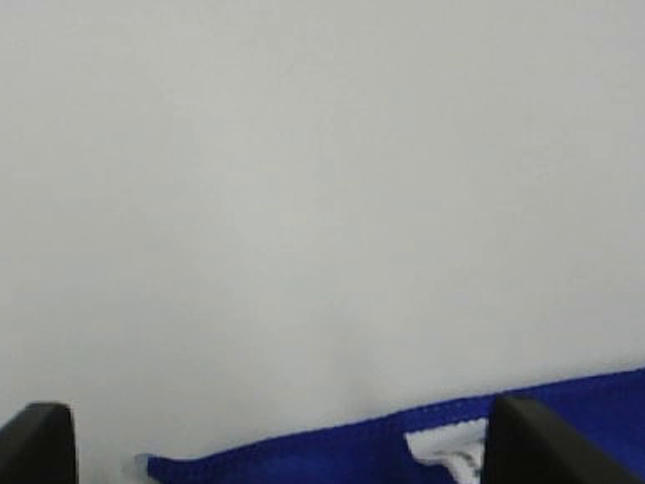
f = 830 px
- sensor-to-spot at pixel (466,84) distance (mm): 296
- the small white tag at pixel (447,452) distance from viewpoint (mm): 208
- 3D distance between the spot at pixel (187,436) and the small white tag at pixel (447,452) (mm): 64
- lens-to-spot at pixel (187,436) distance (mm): 198
